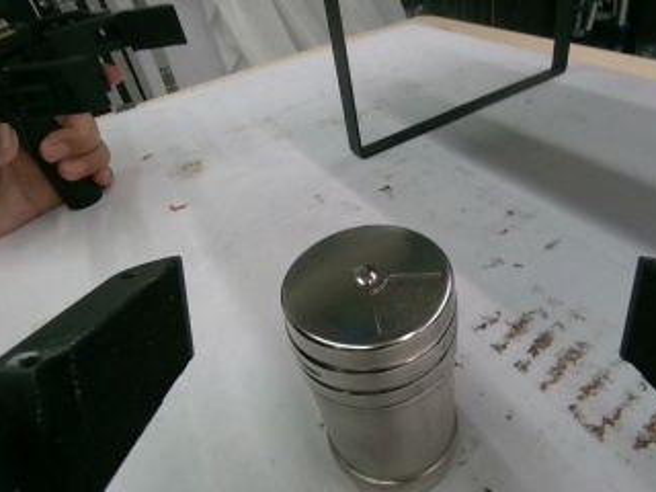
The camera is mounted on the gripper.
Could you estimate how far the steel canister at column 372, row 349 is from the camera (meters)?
Roughly 0.089 meters from the viewpoint.
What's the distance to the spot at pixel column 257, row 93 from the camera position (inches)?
It's about 17.7 inches away.
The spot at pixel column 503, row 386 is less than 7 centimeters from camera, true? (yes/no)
no
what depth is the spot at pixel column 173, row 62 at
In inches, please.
The camera is 67.0 inches from the spot at pixel column 173, row 62.
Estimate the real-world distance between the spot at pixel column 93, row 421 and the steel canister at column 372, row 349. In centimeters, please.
Close to 4.8 centimeters.
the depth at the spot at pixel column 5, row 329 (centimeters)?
Around 23.9 centimeters.
